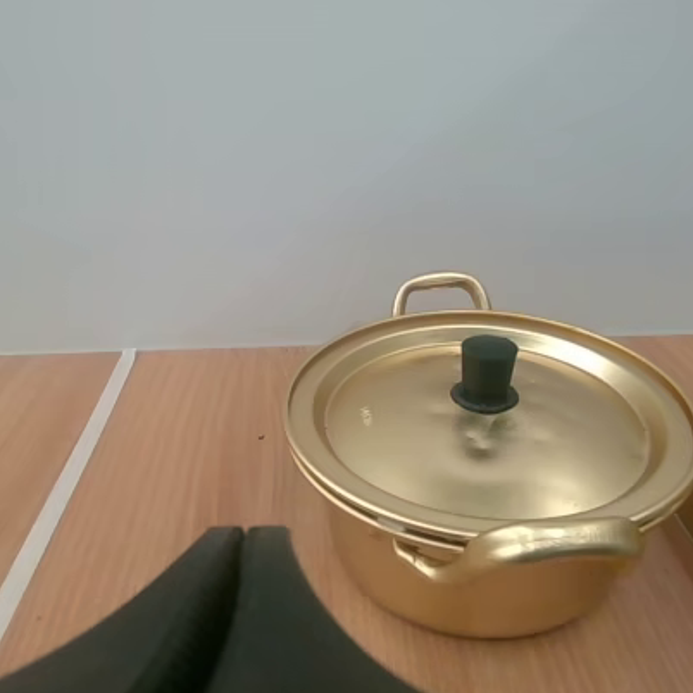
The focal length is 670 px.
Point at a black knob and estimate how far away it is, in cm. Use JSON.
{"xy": [488, 393], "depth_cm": 27.4}
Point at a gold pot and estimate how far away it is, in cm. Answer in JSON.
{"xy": [495, 455], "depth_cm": 25.6}
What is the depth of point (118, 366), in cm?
48.0
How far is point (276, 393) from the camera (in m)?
0.441
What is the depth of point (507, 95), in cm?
40.7
